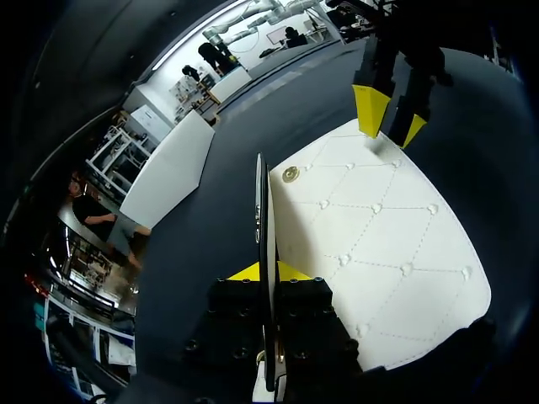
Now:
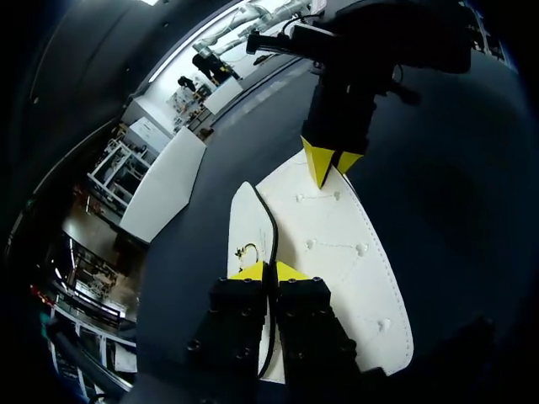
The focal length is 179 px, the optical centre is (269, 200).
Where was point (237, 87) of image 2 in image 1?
[246, 77]
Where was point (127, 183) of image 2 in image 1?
[126, 171]
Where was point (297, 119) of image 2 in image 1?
[321, 106]
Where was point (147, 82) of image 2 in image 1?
[151, 70]
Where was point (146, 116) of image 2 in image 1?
[147, 104]
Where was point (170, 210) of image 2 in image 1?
[176, 195]
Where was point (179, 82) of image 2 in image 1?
[184, 70]
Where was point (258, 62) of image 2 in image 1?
[265, 55]
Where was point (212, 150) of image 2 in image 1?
[221, 135]
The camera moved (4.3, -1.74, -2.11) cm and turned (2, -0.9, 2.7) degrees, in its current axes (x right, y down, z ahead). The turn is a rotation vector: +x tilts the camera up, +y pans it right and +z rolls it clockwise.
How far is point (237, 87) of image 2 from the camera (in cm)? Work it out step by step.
In image 1: (246, 77)
Lens distortion: too large to triangulate
Depth by eye ≈ 122.0 cm
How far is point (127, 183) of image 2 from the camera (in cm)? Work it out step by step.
In image 1: (126, 171)
Lens distortion: too large to triangulate
Depth by eye ≈ 275.1 cm
